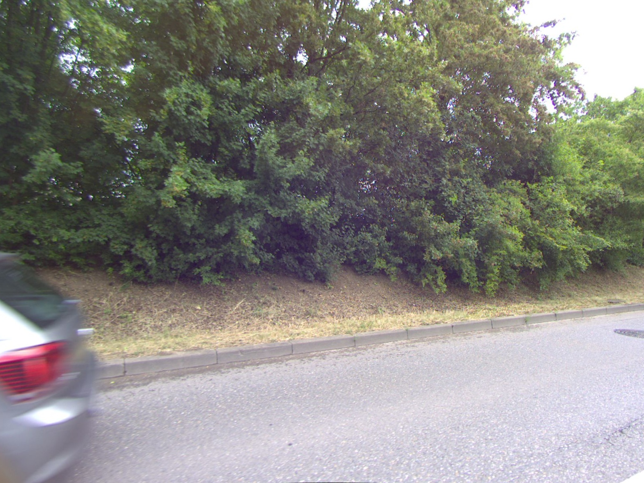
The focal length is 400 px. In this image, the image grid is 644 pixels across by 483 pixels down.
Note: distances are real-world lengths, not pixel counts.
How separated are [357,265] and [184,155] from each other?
4.40 metres

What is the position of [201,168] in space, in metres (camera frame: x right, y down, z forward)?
(-1.89, -1.10, 6.30)

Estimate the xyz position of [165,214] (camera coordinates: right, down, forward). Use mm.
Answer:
(-2496, -414, 6397)

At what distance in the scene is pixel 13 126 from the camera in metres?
6.28

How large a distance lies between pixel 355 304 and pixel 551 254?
638 cm

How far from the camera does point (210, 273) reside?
6.94m

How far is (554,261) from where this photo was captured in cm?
1055

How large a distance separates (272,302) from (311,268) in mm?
1431

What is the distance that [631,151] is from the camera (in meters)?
12.8

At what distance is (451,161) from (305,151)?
14.7 feet

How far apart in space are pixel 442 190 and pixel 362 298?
3116mm

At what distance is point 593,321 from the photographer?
7.72 meters

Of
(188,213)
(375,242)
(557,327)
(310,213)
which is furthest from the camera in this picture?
(375,242)

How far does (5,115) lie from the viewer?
6.04 m

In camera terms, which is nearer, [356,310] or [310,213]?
[310,213]

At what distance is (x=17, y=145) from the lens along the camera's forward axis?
6.07 meters

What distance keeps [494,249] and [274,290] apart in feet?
17.7

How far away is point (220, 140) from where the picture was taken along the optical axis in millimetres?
6622

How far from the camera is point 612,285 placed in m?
12.7

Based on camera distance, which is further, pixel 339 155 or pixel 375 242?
pixel 375 242

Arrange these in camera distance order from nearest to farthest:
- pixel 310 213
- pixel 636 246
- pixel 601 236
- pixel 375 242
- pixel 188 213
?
pixel 188 213 < pixel 310 213 < pixel 375 242 < pixel 601 236 < pixel 636 246

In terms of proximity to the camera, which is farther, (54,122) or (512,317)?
(512,317)

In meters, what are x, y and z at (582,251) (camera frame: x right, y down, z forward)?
(8.12, 0.30, 12.11)
